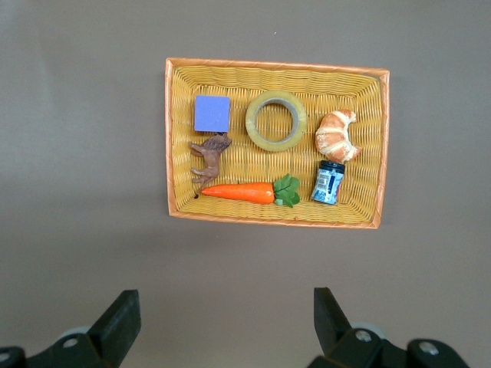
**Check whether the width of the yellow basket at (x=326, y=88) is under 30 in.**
Yes.

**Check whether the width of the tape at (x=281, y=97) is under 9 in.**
Yes.

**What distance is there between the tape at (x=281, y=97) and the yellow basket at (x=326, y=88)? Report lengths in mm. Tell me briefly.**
The distance of the tape at (x=281, y=97) from the yellow basket at (x=326, y=88) is about 93 mm.

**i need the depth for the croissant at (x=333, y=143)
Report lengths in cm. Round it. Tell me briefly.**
The depth of the croissant at (x=333, y=143) is 54 cm.

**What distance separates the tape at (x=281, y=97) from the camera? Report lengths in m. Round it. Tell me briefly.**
The camera sees the tape at (x=281, y=97) at a depth of 0.53 m.

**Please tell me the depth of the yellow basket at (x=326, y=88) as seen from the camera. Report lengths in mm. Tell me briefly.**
The camera sees the yellow basket at (x=326, y=88) at a depth of 556 mm.

